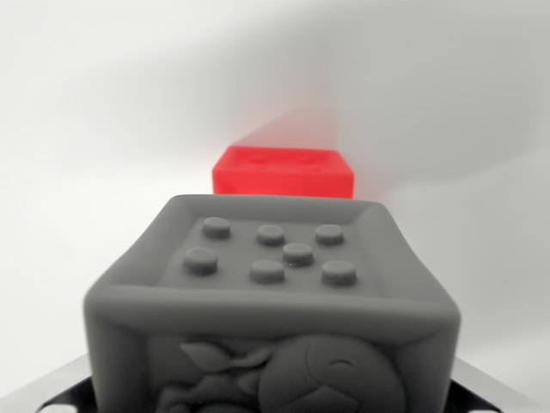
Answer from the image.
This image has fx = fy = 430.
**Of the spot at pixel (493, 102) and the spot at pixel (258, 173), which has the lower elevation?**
the spot at pixel (493, 102)

